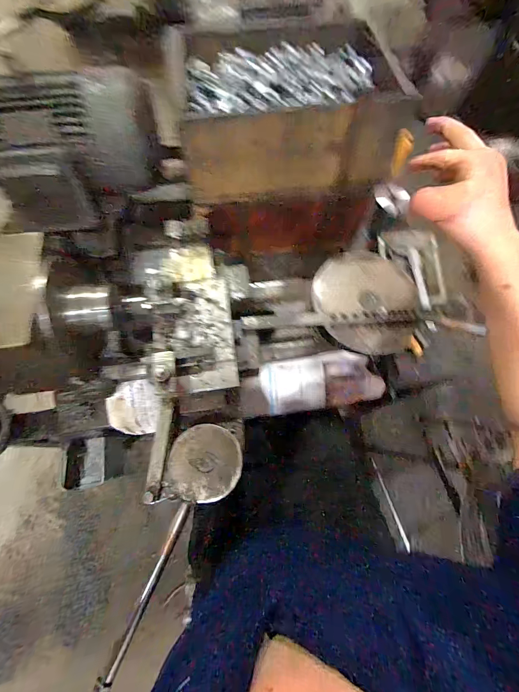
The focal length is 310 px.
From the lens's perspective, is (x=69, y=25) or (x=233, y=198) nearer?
(x=233, y=198)

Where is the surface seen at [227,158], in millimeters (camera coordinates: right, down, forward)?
(-52, -310, 512)

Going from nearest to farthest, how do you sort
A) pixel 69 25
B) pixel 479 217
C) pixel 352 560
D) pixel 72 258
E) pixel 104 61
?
1. pixel 479 217
2. pixel 352 560
3. pixel 72 258
4. pixel 69 25
5. pixel 104 61

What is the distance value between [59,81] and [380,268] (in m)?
0.62

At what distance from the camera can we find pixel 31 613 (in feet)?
3.49

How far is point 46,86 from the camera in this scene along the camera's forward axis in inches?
19.74

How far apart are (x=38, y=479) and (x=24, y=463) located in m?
0.08

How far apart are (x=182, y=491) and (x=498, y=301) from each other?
1.416ft

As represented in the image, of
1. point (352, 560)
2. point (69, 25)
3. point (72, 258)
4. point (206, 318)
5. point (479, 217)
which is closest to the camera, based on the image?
point (479, 217)

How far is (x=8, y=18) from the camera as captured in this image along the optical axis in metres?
0.81

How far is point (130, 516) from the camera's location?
1.30 metres

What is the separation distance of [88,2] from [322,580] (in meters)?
1.56

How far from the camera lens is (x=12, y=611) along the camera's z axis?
1043 mm

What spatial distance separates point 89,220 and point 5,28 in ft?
2.23

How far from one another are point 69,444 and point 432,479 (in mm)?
770

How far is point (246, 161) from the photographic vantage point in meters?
0.52

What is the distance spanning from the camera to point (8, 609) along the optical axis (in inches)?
40.86

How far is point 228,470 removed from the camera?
42.2cm

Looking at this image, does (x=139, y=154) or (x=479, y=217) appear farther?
(x=139, y=154)

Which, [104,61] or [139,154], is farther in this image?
[104,61]

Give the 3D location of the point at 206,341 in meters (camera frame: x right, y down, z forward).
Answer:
(-0.077, -0.006, 0.451)

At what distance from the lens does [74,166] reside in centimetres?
57.4

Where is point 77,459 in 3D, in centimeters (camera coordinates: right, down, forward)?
(-37.1, 23.1, 63.3)
